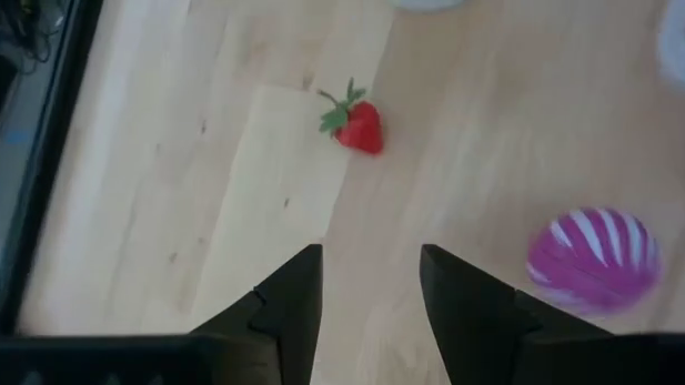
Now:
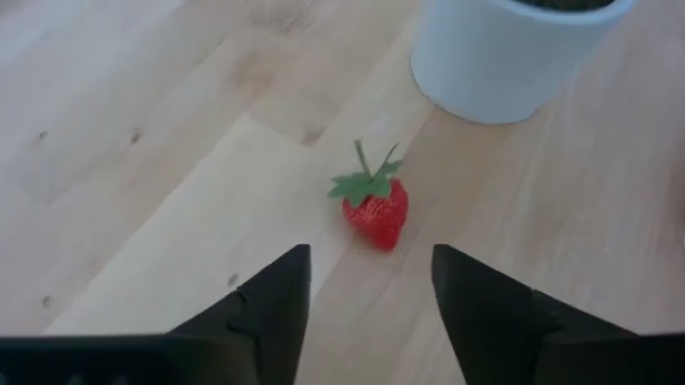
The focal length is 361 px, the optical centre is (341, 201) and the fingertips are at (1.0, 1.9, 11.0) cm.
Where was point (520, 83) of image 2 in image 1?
out of view
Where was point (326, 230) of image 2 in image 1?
[332, 152]
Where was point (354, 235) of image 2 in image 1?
[351, 150]
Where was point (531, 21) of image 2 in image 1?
out of view
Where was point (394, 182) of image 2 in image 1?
[363, 104]
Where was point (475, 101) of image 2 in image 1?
out of view
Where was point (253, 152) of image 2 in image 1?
[272, 111]
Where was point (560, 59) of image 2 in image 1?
out of view
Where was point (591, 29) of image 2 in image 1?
out of view
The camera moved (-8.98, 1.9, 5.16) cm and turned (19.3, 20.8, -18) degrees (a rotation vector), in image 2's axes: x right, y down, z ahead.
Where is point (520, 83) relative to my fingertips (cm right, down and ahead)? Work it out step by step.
In image 1: out of view, so can't triangulate
Depth by eye ≈ 19.2 cm
Right of the camera = (x - centre x) * depth / focal length = (520 - 341) * 19.2 / 361 = 9.5 cm
Down from the camera = (y - centre y) * depth / focal length = (83 - 201) * 19.2 / 361 = -6.3 cm
From the fingertips = (right, down, depth) - fingertips = (9.5, -6.3, 19.2) - (1.0, 1.9, 11.0) = (8.5, -8.2, 8.2) cm
Between the fingers? no
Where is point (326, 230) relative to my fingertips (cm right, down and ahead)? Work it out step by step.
In image 1: (332, 152)
Lens distortion: small
Corrected for the turn = (332, 152) rotated by (-19.3, -20.8, 18) degrees = (191, 252)
Disparity in x = 191 - 326 = -135 px
Pixels from centre = 191 - 341 = -150 px
Depth = (focal length * move right - pixels from centre * move ahead) / disparity = (361 * (-8.98) - (-150) * 5.16) / (-135) = (-3241.78 - (-774)) / (-135) = -2467.78 / (-135) = 18.3 cm
Right of the camera = (x - centre x) * depth / focal length = (326 - 341) * 18.3 / 361 = -0.8 cm
Down from the camera = (y - centre y) * depth / focal length = (230 - 201) * 18.3 / 361 = 1.5 cm
From the fingertips = (right, down, depth) - fingertips = (-0.8, 1.5, 18.3) - (1.0, 1.9, 11.0) = (-1.8, -0.4, 7.3) cm
Between the fingers? no
